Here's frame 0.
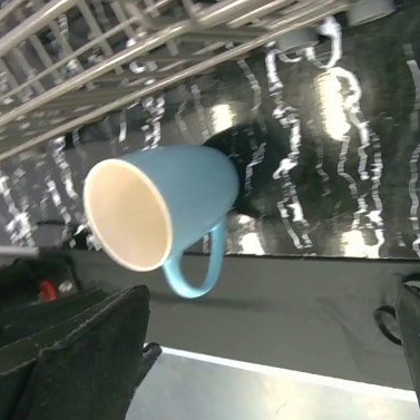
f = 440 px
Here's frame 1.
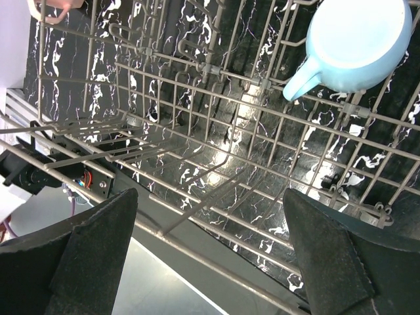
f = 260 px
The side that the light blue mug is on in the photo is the right.
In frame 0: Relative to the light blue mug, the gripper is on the right.
